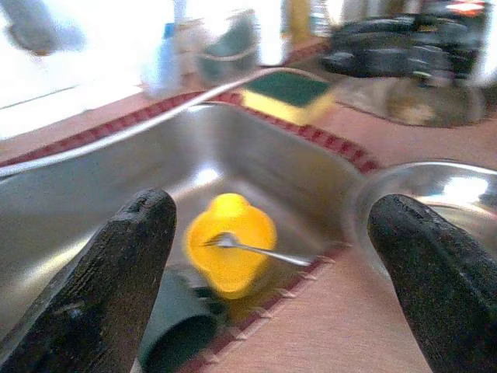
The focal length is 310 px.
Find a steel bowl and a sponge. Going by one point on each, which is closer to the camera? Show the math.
Steel bowl: pixel (460, 190), depth ≈ 23.7 cm
Sponge: pixel (297, 99), depth ≈ 36.8 cm
Comparison: 23.7 < 36.8
Closer to the camera: steel bowl
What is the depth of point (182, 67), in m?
0.457
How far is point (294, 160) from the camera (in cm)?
38.7
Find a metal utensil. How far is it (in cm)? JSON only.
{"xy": [225, 240], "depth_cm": 37.8}
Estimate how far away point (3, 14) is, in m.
0.307
